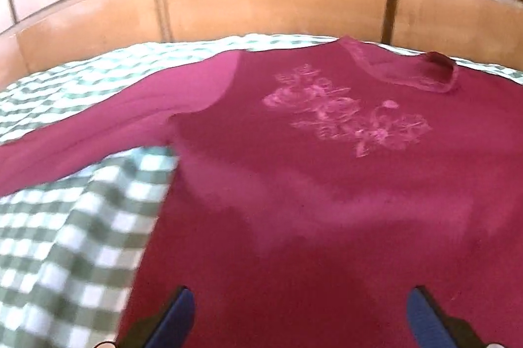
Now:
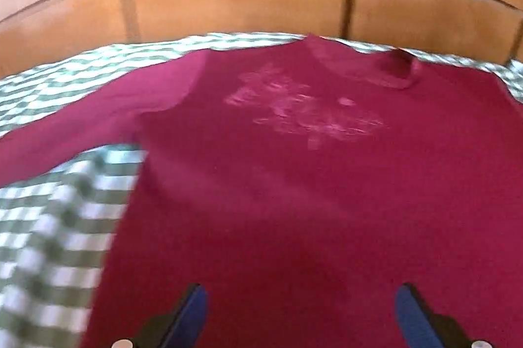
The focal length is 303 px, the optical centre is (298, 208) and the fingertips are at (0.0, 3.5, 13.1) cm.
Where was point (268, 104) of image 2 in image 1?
[307, 107]
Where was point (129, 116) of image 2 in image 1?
[161, 117]
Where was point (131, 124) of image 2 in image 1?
[163, 125]
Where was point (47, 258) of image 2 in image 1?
[71, 273]
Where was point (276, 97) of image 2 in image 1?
[315, 100]
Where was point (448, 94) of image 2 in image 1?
[489, 101]
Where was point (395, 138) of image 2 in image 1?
[433, 144]
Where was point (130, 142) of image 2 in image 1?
[163, 144]
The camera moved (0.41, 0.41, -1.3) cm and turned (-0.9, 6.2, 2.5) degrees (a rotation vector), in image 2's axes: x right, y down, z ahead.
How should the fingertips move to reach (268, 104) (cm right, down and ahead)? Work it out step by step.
In image 1: (307, 107)
Lens distortion: small
With the camera's turn undone = (307, 107) rotated by (0.9, -6.2, -2.5) degrees = (270, 102)
Parallax in x = 270 - 268 = 2 px, too small to triangulate
Estimated depth: about 24.3 cm
Right of the camera: about -2.5 cm
Down from the camera: about -8.7 cm
Offset = (right, down, depth) - fingertips = (-2.5, -8.7, 24.3) - (0.0, 3.5, 13.1) = (-2.5, -12.2, 11.2) cm
Between the fingers? no
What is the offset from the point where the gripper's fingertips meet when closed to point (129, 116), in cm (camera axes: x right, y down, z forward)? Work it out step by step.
In image 1: (161, 117)
Lens distortion: too large to triangulate
Estimated depth: about 21.3 cm
Right of the camera: about -13.9 cm
Down from the camera: about -7.6 cm
Offset = (right, down, depth) - fingertips = (-13.9, -7.6, 21.3) - (0.0, 3.5, 13.1) = (-13.9, -11.1, 8.2) cm
Between the fingers? no
